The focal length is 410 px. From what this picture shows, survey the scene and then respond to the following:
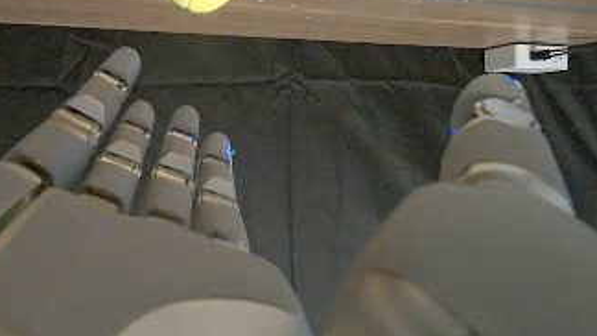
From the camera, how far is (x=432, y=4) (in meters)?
0.576

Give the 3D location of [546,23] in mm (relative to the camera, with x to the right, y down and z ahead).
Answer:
(360, -208, 720)

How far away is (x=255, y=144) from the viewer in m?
0.743

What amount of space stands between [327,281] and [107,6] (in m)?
0.601

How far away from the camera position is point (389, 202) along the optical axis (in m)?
0.869

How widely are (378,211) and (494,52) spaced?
0.367 metres

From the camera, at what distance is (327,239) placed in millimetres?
824

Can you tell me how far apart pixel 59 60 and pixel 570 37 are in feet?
2.897

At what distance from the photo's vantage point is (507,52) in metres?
0.880

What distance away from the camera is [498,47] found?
2.922 ft

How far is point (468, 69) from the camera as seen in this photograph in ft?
2.960

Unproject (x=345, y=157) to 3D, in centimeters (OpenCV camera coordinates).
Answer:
(7.8, -2.0, 82.2)

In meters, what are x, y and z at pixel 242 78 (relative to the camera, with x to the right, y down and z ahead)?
(-0.103, -0.148, 0.720)

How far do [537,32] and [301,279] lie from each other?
55.5 cm

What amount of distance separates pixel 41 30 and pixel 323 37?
47.1 cm

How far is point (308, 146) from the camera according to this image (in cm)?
78.8

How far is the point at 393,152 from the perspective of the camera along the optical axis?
86.0cm
